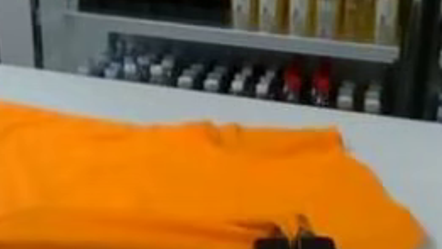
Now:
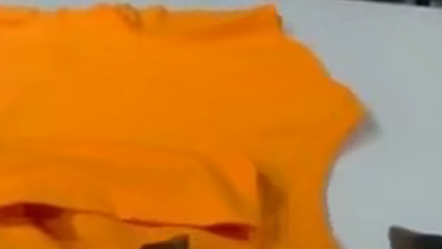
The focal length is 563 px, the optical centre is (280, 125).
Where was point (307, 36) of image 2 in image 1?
[365, 156]
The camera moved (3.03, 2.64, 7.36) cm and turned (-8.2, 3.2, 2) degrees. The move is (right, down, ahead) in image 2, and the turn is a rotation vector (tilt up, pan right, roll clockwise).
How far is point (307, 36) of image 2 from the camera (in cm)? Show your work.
In image 1: (365, 156)
Lens distortion: small
Without the rotation = (365, 156) rotated by (8.2, -3.2, -2) degrees = (333, 73)
Shift in y = 73 − 36 = 37 px
Pixels from centre = 73 − 125 = -52 px
Depth = (focal length × move down − pixels from centre × move ahead) / shift = (563 × 2.64 − (-52) × 7.36) / 37 = (1486.32 − (-382.72)) / 37 = 1869.04 / 37 = 50.5 cm
